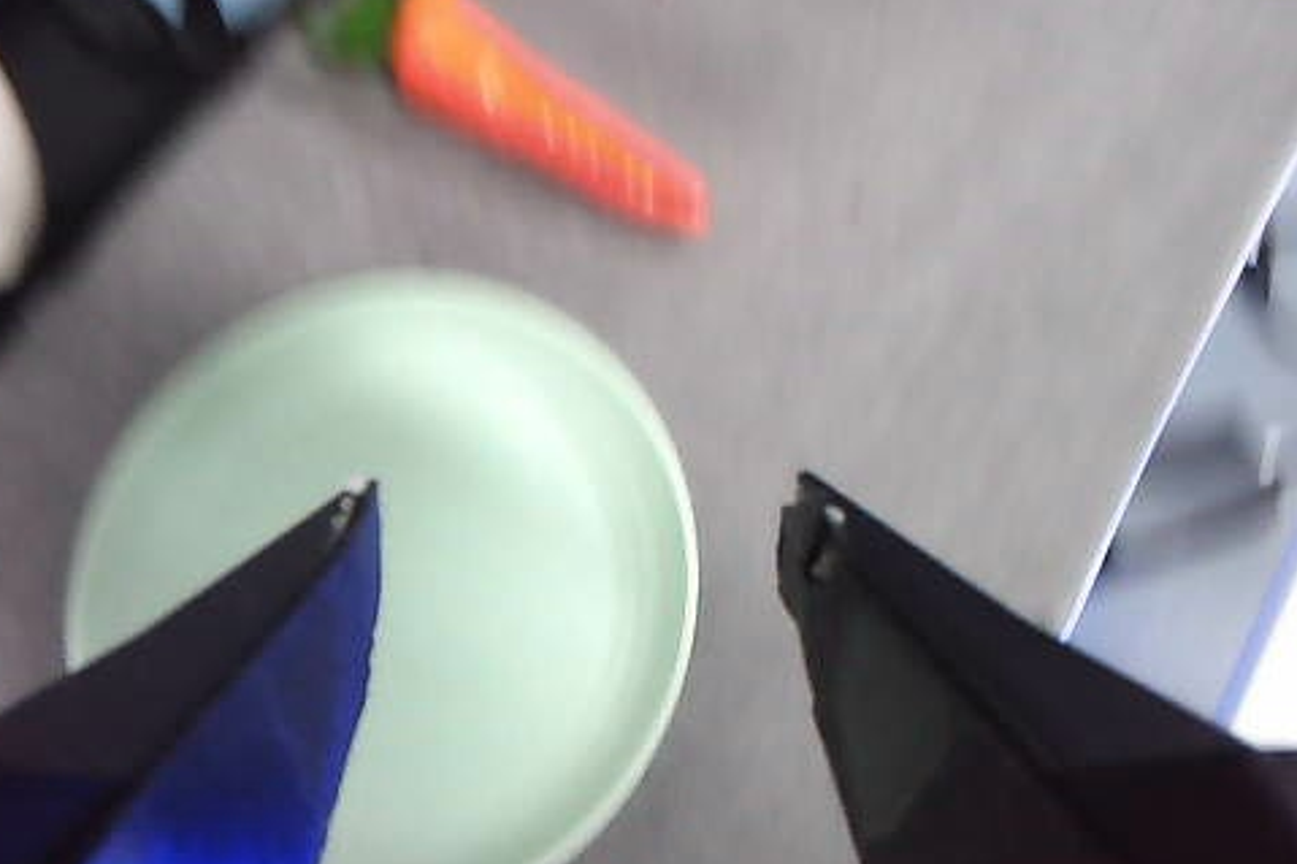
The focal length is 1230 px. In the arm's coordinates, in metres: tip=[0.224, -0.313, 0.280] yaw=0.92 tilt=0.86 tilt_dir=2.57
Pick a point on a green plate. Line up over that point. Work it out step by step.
Green plate: pixel (434, 543)
Going straight down, the gripper lands at: (678, 816)
Error right in the picture ≈ -0.076 m
Error up in the picture ≈ 0.082 m
Picture right, in the arm's axes = (cos(yaw), sin(yaw)) = (cos(0.92), sin(0.92)) = (0.606, 0.796)
Picture up, in the arm's axes = (-sin(yaw), cos(yaw)) = (-0.796, 0.606)
Move = error right × picture right + error up × picture up = -0.076 × (0.606, 0.796) + 0.082 × (-0.796, 0.606) = (-0.111, -0.011) m
New position = tip + move = (0.224, -0.313) + (-0.111, -0.011) = (0.113, -0.324) m
Distance to move = √((-0.111)² + (-0.011)²) = 0.112 m
Lined up before moving (within 0.02 m)? 0.112 ≥ 0.02, so no
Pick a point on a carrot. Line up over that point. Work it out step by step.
Carrot: pixel (542, 117)
Going straight down, the gripper lands at: (678, 816)
Error right in the picture ≈ -0.039 m
Error up in the picture ≈ 0.227 m
Picture right, in the arm's axes = (cos(yaw), sin(yaw)) = (cos(0.92), sin(0.92)) = (0.606, 0.796)
Picture up, in the arm's axes = (-sin(yaw), cos(yaw)) = (-0.796, 0.606)
Move = error right × picture right + error up × picture up = -0.039 × (0.606, 0.796) + 0.227 × (-0.796, 0.606) = (-0.204, 0.107) m
New position = tip + move = (0.224, -0.313) + (-0.204, 0.107) = (0.020, -0.206) m
Distance to move = √((-0.204)² + 0.107²) = 0.230 m
Lined up before moving (within 0.02 m)? 0.230 ≥ 0.02, so no
